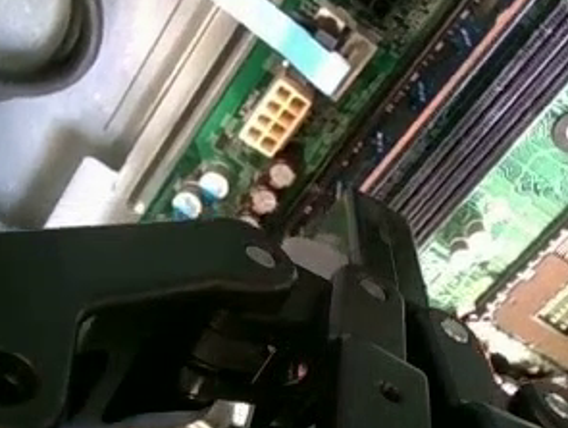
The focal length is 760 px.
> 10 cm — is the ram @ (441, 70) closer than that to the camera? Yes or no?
no
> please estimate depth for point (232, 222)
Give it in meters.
0.118 m
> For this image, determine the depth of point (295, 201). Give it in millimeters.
204 mm
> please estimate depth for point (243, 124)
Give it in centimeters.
19.6 cm
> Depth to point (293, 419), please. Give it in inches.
3.9 in
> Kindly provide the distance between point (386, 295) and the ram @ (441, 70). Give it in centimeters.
6.5 cm
